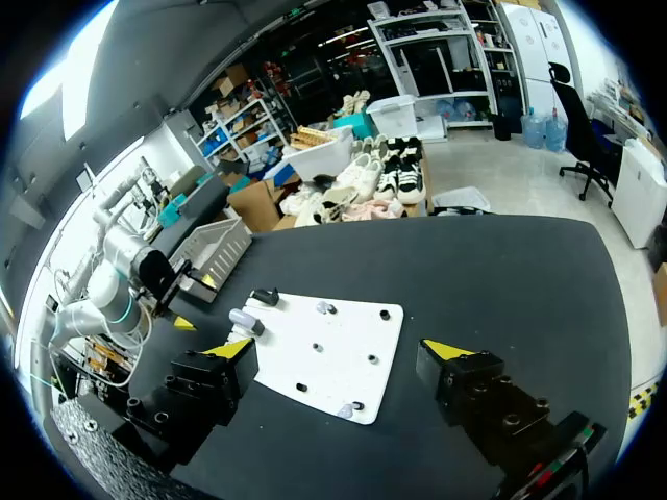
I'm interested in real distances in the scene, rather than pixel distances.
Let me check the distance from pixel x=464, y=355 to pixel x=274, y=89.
Around 377.5 cm, point to point.
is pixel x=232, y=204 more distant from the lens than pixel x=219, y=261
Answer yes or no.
Yes
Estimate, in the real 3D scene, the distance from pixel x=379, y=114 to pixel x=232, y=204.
Best guess: 132.9 cm.
